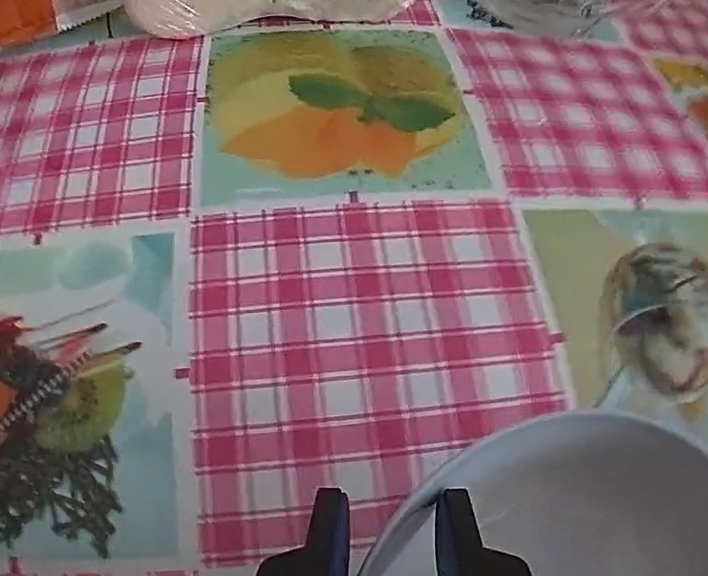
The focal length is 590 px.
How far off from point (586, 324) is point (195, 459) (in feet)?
0.466

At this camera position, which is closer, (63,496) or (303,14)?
(63,496)

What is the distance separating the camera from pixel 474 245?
215 mm

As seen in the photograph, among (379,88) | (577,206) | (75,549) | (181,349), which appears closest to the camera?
(75,549)

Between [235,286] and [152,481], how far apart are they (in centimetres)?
7.1

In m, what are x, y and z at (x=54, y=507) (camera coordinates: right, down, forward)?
(-0.094, 0.065, 0.155)

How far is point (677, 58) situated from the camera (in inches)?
12.02

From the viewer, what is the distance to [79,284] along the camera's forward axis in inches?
7.65

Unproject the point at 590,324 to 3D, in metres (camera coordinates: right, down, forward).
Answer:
(0.086, 0.012, 0.201)

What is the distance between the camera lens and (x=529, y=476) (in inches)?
5.28

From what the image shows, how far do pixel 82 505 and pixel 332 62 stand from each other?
0.212 metres

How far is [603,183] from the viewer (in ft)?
0.778

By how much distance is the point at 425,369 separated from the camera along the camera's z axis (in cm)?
18.7

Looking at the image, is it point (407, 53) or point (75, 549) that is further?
point (407, 53)

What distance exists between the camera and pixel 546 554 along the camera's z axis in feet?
0.445

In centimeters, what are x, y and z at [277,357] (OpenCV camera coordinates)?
(-2.5, 2.2, 18.6)

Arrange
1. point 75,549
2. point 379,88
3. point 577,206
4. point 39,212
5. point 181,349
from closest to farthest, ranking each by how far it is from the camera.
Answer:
point 75,549, point 181,349, point 39,212, point 577,206, point 379,88

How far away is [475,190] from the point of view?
22.7 centimetres

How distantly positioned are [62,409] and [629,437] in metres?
0.168

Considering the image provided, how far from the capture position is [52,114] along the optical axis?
23.6 cm

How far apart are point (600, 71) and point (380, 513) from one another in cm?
25.5

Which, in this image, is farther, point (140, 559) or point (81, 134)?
point (81, 134)

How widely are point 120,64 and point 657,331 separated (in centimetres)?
26.5
